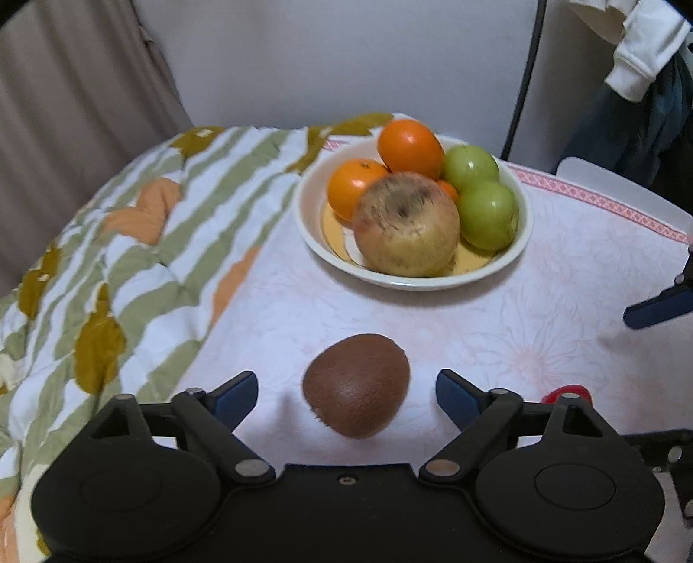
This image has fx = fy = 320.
**does the camera sit more than 40 cm from the bowl at (x=312, y=236)
Return JSON.**
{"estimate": false}

**closest to cam between the tablecloth at (x=542, y=329) and the kiwi at (x=356, y=386)? Return JSON.**
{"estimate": "kiwi"}

**For this image, determine the depth of the soft quilt at (x=143, y=243). Give it in cm. Return JSON.**
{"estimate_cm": 57}

**If you stretched a string from the tablecloth at (x=542, y=329) straight to the bowl at (x=312, y=236), how long would it be? Give it in cm. Return JSON.**
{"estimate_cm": 18}

**what is distance between the kiwi at (x=356, y=386) and the soft quilt at (x=143, y=243)
Give it in cm. Return JSON.**
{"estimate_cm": 62}

**What is the distance between the camera and the spot at (x=337, y=87)? Give it in cm. Return JSON.**
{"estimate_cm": 77}

